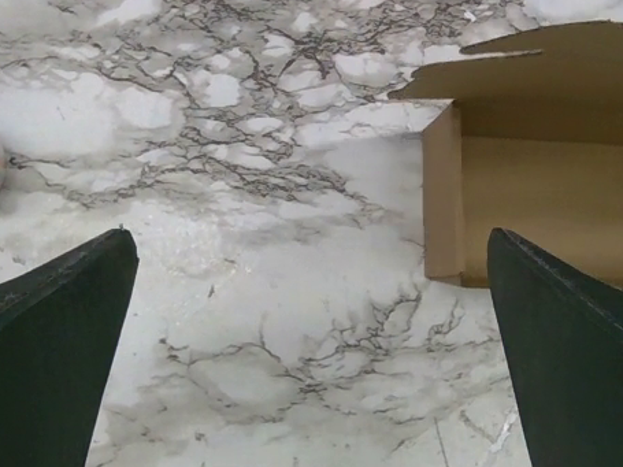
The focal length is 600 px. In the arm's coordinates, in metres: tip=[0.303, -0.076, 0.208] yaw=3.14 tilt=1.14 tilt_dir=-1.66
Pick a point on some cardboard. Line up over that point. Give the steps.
Cardboard: at (581, 145)
Where the gripper would land: (261, 288)
Offset right in the picture ≈ 0.205 m
Offset up in the picture ≈ 0.091 m
Picture right, in the arm's axes = (cos(yaw), sin(yaw)) = (cos(3.14), sin(3.14)) = (-1.000, 0.002)
Picture up, in the arm's axes = (-sin(yaw), cos(yaw)) = (-0.002, -1.000)
Move = offset right × picture right + offset up × picture up = 0.205 × (-1.000, 0.002) + 0.091 × (-0.002, -1.000) = (-0.205, -0.091) m
Goal = tip + move = (0.303, -0.076) + (-0.205, -0.091) = (0.098, -0.167) m
Length of the move = √((-0.205)² + (-0.091)²) = 0.224 m
Lined up before the move (within 0.02 m)? 0.224 ≥ 0.02, so no
